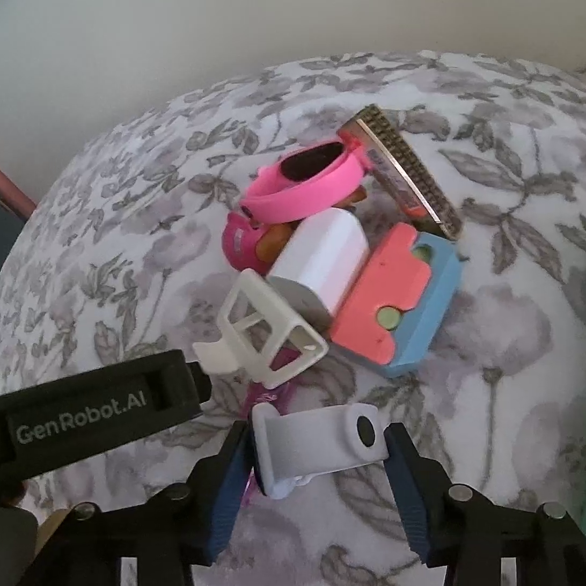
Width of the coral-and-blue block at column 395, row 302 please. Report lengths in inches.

1.7 in

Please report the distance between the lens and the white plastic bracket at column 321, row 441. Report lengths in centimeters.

About 9.0 cm.

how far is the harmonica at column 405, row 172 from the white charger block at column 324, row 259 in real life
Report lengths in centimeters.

They're about 5.7 cm apart.

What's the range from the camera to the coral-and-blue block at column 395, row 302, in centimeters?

It's roughly 13.8 cm from the lens.

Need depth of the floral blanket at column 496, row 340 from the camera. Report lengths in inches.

I'd estimate 5.3 in.

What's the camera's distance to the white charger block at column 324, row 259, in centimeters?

Around 13.3 cm.

